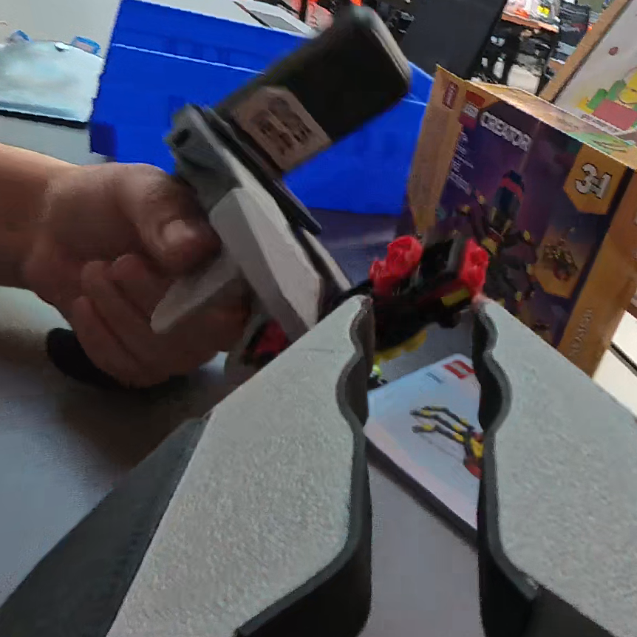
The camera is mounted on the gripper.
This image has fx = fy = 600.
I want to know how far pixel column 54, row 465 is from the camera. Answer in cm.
By my estimate, pixel column 54, row 465 is 25.1 centimeters from the camera.

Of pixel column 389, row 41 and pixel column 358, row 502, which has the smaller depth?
For pixel column 389, row 41 versus pixel column 358, row 502, closer to the camera is pixel column 358, row 502.

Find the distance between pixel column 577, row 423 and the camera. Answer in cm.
Pixel column 577, row 423 sits 8.7 centimeters from the camera.

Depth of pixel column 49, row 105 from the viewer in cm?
From the viewpoint of this photo, pixel column 49, row 105 is 60.5 centimeters away.

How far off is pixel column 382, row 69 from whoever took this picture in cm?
By my estimate, pixel column 382, row 69 is 27.5 centimeters from the camera.

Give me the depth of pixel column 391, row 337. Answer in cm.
From where the picture was taken, pixel column 391, row 337 is about 15.3 centimeters away.

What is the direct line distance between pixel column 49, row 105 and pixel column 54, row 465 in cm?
The segment joining pixel column 49, row 105 and pixel column 54, row 465 has a length of 45.1 centimeters.

